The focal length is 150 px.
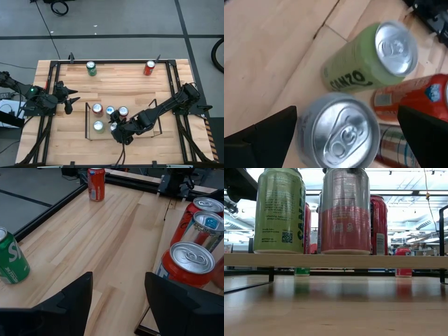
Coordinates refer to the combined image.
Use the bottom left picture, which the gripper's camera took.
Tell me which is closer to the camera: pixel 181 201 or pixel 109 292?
pixel 109 292

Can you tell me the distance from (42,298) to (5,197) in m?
2.574

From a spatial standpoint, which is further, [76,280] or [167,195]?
[167,195]

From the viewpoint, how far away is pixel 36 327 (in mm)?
35

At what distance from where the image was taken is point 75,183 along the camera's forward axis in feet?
8.684

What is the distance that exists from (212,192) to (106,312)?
2.108 ft

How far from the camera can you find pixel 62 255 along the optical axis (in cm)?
40.8

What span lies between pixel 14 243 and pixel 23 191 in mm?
2594

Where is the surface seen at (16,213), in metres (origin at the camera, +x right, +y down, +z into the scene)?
(-1.265, -0.510, 1.945)

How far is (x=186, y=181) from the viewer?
66.9cm

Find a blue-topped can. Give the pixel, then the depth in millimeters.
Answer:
(208, 228), 224 millimeters

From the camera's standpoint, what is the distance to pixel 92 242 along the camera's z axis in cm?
44.8

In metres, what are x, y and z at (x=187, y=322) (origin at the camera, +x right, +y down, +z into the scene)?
(0.031, 0.029, 0.062)

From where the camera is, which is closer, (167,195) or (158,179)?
(167,195)

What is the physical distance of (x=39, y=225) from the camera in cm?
48.8

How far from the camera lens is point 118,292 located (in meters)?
0.340

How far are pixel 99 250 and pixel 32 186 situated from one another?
8.752 feet

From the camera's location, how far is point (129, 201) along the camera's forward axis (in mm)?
628
